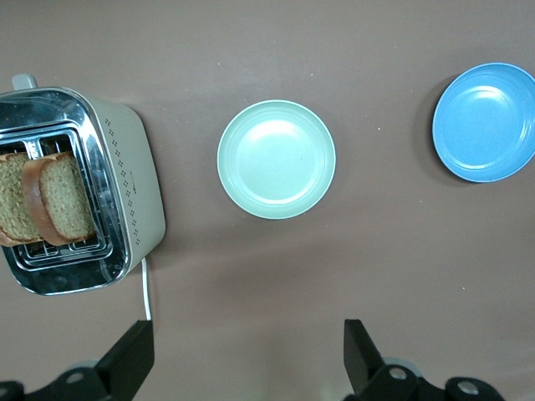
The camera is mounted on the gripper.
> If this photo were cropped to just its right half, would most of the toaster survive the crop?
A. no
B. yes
A. no
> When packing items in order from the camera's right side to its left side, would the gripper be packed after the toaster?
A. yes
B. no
B. no
